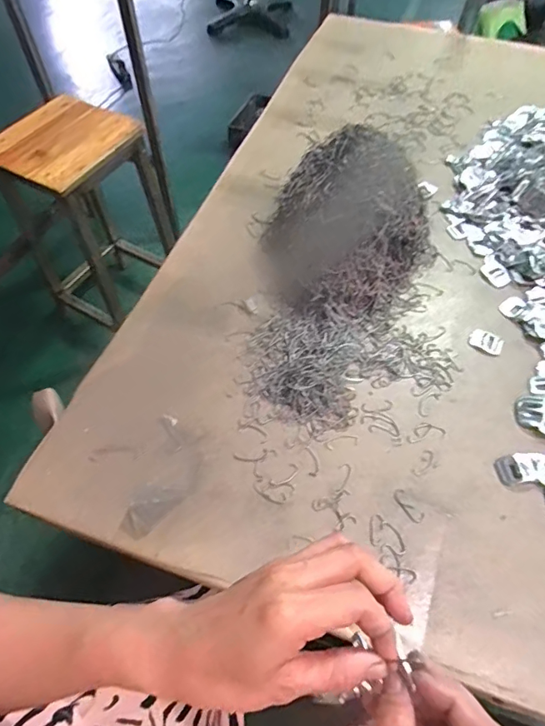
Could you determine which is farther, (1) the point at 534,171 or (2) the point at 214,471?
(1) the point at 534,171

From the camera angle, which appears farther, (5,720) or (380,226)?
(380,226)

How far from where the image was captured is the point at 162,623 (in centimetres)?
26.6

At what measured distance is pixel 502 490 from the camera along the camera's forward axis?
0.470 meters

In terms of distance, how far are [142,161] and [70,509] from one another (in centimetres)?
103.5

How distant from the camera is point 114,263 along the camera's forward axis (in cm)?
163.3

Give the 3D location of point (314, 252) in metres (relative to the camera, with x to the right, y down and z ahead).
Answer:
(0.054, -0.142, 0.595)

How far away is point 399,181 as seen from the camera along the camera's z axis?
0.584 meters

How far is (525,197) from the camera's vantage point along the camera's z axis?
2.236 feet

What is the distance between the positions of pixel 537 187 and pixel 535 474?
1.428ft

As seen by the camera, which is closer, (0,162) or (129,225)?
(0,162)

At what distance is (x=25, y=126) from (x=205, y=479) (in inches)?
43.53

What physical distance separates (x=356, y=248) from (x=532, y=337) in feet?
0.805

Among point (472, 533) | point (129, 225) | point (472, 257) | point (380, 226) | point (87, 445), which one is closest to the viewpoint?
point (472, 533)

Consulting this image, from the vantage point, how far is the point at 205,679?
23.6 cm

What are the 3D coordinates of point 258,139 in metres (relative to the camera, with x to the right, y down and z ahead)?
(-0.024, -0.391, 0.812)

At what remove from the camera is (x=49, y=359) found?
1.616 metres

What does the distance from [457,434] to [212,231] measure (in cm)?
43.1

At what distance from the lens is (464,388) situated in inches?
21.19

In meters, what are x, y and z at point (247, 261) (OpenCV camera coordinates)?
(-0.034, -0.142, 0.647)

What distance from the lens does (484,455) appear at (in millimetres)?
491

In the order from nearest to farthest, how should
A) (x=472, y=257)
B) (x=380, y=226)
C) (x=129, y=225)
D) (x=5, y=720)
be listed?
(x=5, y=720) → (x=380, y=226) → (x=472, y=257) → (x=129, y=225)

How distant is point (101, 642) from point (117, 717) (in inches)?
8.72
